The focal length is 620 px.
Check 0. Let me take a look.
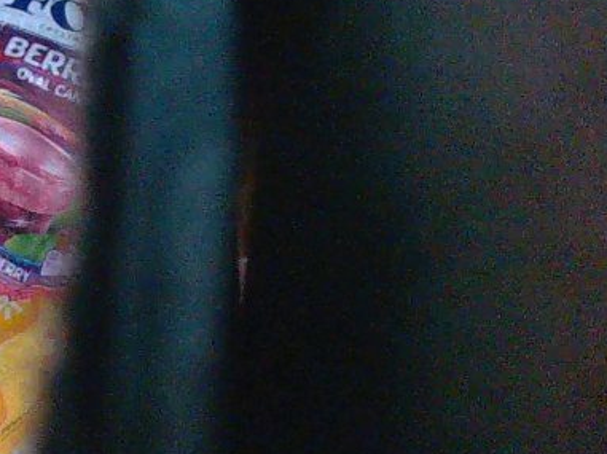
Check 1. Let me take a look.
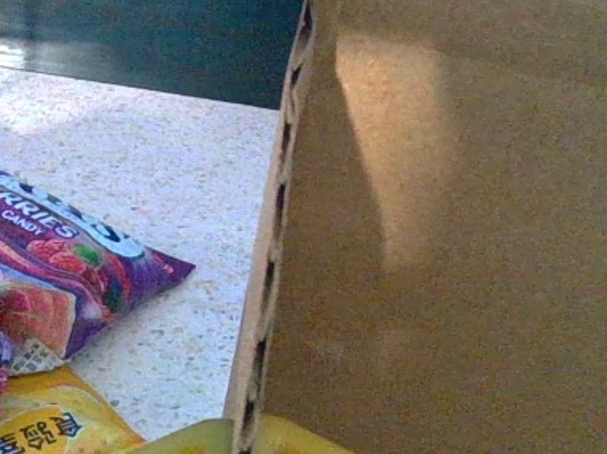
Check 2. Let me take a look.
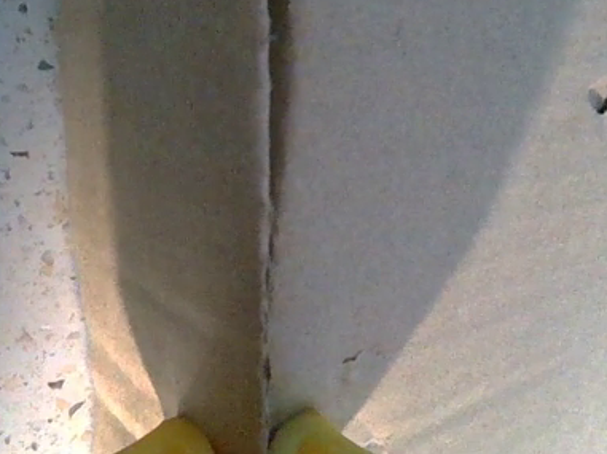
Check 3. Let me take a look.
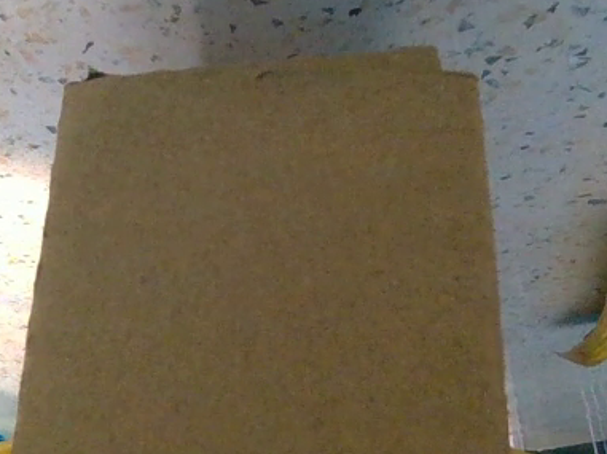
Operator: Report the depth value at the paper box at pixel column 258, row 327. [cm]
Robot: 6.8 cm
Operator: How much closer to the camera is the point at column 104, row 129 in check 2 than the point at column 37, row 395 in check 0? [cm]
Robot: 16.6 cm
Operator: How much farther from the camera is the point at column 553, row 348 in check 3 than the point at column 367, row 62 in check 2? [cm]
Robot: 25.9 cm
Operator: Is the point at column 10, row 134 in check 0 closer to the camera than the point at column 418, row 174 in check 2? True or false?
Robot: false
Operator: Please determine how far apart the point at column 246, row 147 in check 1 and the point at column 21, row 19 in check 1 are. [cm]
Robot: 19.2 cm
